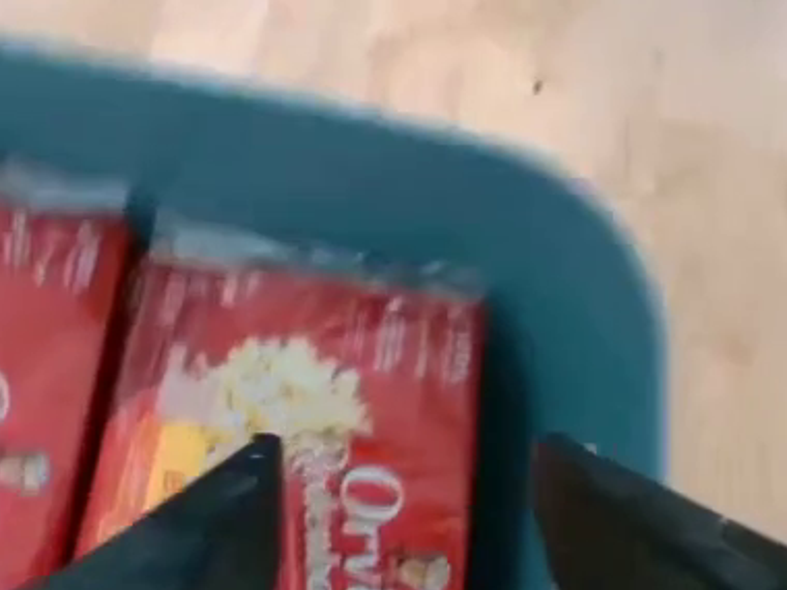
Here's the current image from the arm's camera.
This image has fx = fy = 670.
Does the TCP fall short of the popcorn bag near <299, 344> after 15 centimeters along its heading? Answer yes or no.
No.

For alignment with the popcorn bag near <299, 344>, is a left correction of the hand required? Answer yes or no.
Yes.

